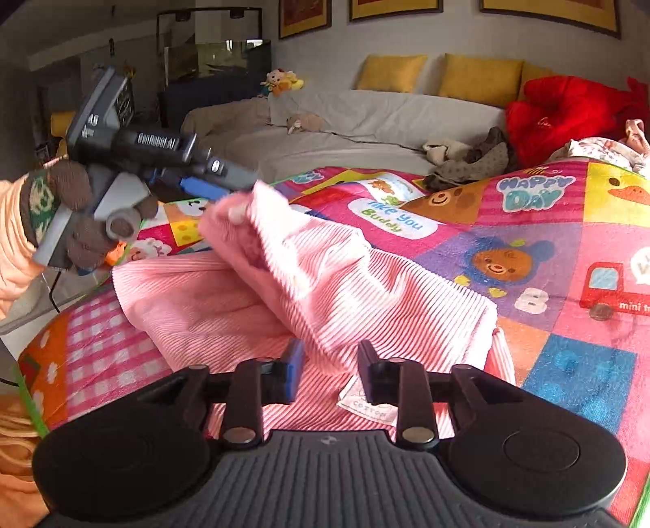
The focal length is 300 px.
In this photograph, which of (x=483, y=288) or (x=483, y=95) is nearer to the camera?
(x=483, y=288)

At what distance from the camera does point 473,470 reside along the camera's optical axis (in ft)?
0.140

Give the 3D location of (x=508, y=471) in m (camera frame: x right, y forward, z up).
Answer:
(0.033, 0.040, -0.037)

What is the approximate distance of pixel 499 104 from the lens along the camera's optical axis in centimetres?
100.7

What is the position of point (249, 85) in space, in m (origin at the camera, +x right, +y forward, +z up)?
(-0.680, 2.154, 1.607)

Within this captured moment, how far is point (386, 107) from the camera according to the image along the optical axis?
1.373 meters

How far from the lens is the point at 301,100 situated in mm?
1864

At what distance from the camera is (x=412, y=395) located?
2.85 inches

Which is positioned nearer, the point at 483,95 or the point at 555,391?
the point at 555,391

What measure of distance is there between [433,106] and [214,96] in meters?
1.814

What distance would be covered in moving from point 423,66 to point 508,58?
19.57 inches

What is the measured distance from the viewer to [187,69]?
2.070m

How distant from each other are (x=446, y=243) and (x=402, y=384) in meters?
0.376

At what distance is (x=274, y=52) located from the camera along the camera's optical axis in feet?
7.143

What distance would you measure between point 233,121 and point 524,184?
7.165ft

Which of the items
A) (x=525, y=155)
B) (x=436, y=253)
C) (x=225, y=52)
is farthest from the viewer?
(x=225, y=52)

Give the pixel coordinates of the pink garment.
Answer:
(325, 280)

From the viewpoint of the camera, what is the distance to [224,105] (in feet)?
6.695
